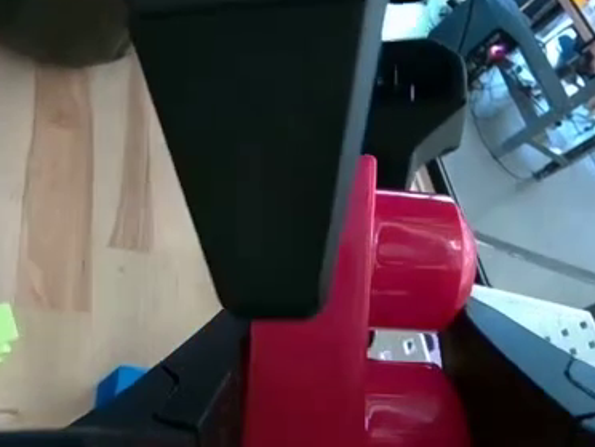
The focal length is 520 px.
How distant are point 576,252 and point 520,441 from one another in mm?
3937

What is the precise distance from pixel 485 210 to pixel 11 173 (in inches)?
116.64

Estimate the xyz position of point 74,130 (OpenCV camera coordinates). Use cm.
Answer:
(-16.1, -6.7, 38.3)

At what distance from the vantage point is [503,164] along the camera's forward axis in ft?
11.672

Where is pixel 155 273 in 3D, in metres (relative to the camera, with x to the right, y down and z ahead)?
(-0.098, 0.034, 0.364)

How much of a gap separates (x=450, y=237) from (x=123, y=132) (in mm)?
369

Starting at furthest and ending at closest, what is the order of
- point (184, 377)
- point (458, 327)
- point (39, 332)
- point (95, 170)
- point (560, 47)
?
point (560, 47)
point (95, 170)
point (39, 332)
point (458, 327)
point (184, 377)

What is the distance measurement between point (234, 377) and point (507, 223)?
3.286 metres

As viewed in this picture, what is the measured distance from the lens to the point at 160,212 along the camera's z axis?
395mm

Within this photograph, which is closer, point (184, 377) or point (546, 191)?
point (184, 377)

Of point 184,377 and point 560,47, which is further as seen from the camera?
point 560,47

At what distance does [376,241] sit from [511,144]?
380.3 cm

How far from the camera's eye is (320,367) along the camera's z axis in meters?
0.079

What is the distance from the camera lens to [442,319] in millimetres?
90

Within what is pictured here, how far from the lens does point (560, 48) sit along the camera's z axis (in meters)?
3.619

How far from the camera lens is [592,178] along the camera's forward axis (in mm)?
4485

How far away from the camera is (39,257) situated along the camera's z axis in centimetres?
31.8

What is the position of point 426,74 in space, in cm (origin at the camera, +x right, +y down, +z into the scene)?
(4.4, -5.1, 17.9)

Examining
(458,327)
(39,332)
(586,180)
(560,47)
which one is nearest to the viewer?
(458,327)

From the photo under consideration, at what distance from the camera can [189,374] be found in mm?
71

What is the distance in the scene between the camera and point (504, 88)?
3847 millimetres

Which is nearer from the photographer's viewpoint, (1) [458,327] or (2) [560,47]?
(1) [458,327]

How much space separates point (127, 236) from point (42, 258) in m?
0.060
